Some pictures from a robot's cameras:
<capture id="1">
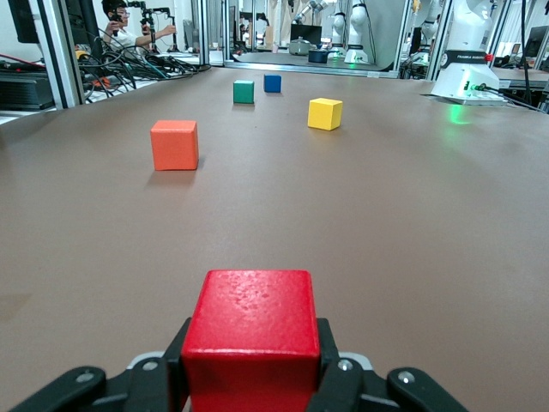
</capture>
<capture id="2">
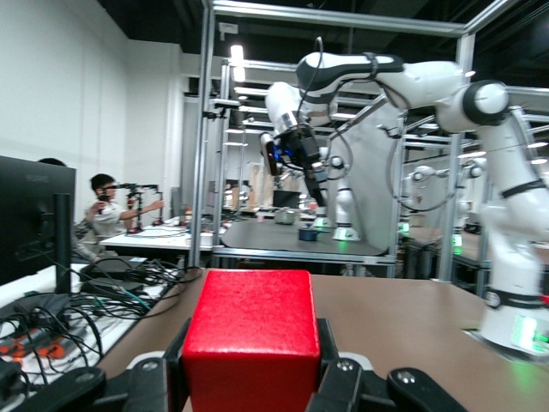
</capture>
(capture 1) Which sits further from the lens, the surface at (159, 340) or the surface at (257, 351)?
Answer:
the surface at (159, 340)
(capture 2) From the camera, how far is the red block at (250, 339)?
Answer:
12.4 centimetres
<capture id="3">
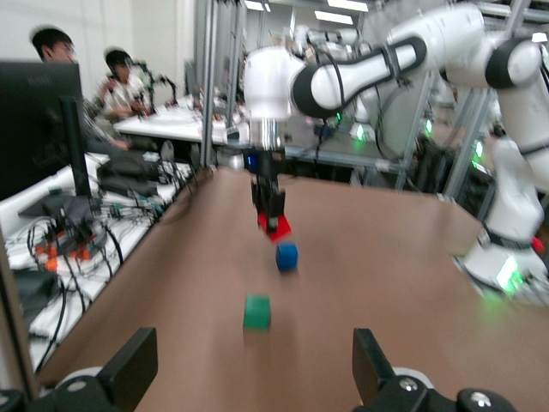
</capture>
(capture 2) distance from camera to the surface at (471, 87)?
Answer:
79.9 centimetres
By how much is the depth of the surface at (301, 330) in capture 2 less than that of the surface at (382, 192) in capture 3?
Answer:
147.6 centimetres
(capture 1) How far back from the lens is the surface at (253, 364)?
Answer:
11.8 centimetres
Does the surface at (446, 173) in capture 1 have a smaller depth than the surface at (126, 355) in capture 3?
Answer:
no
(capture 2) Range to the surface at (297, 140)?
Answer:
87.5 centimetres
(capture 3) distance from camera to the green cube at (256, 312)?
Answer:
67.0 centimetres
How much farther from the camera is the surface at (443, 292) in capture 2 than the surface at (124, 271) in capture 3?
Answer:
62.4 centimetres
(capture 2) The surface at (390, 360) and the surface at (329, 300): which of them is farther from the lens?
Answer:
the surface at (329, 300)
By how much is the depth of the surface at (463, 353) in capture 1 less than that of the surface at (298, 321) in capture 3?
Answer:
53.7 centimetres
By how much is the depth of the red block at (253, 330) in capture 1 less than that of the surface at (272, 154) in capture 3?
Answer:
52.1 centimetres
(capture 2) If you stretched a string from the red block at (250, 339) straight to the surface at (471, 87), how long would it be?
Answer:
89.7 centimetres
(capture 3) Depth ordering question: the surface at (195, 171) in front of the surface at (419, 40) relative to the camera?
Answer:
no
